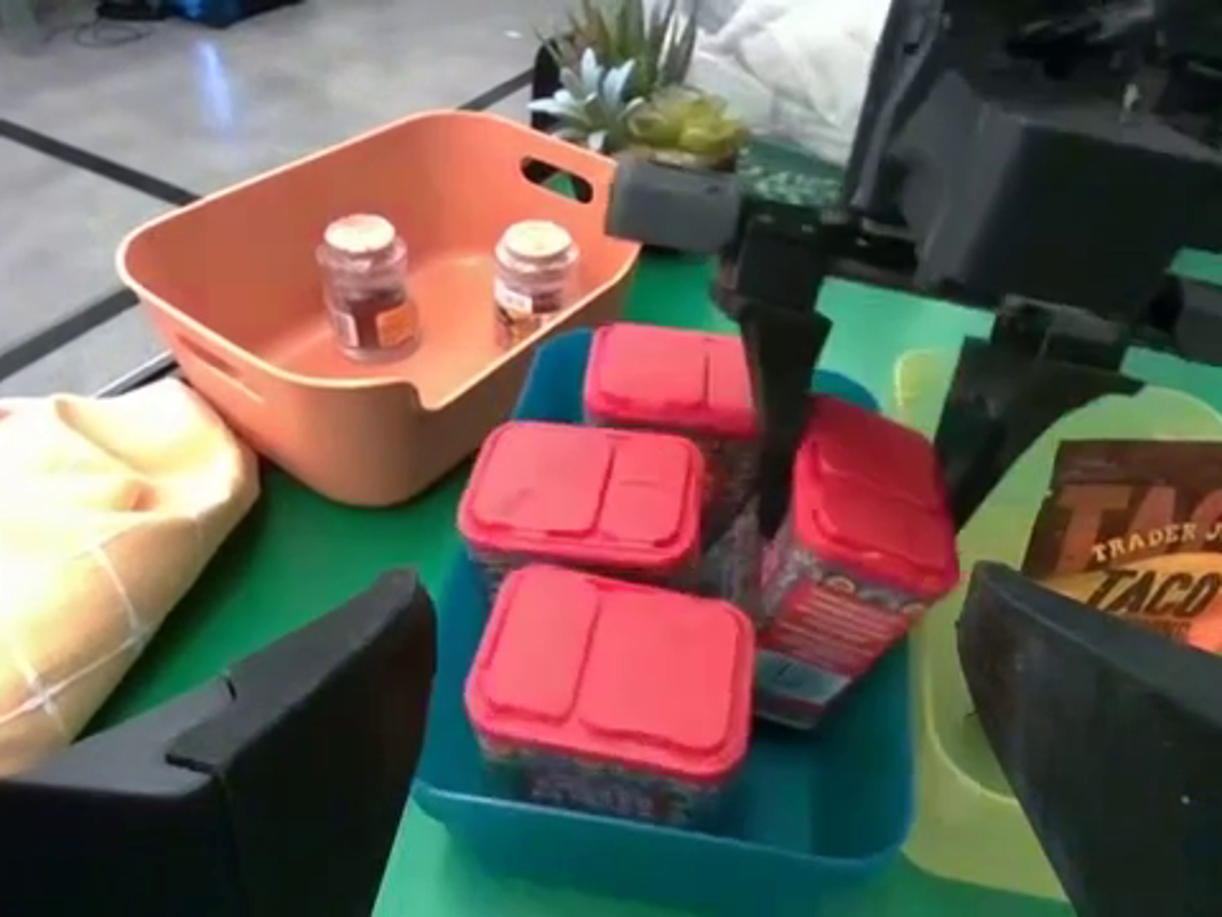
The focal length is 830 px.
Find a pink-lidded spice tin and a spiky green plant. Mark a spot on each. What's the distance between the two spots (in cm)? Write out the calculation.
Pink-lidded spice tin: at (609, 676), depth ≈ 19.4 cm
Spiky green plant: at (640, 42), depth ≈ 45.6 cm
Offset in the image plane ≈ 28.6 cm
Depth offset = 45.6 − 19.4 = 26.2 cm
Total distance = √(offset in the image plane² + depth offset²) = √(28.6² + 26.2²) = 38.8 cm
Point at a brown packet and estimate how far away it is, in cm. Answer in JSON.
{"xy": [1169, 523], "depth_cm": 22.4}
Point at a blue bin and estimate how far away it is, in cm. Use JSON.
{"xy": [821, 816], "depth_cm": 24.9}
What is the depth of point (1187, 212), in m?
0.151
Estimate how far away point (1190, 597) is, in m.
0.235
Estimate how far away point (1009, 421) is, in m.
0.224
